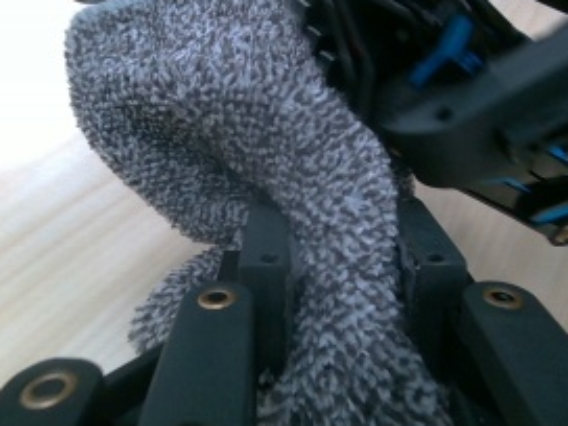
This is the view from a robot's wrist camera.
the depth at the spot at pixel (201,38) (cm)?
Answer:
10 centimetres
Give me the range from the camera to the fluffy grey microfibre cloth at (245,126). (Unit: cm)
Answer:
10 centimetres
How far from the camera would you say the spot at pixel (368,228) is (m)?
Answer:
0.09 metres
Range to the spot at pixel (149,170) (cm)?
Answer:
12 centimetres
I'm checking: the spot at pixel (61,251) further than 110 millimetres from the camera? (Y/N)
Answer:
Y
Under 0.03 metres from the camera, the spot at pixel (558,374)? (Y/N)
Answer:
N
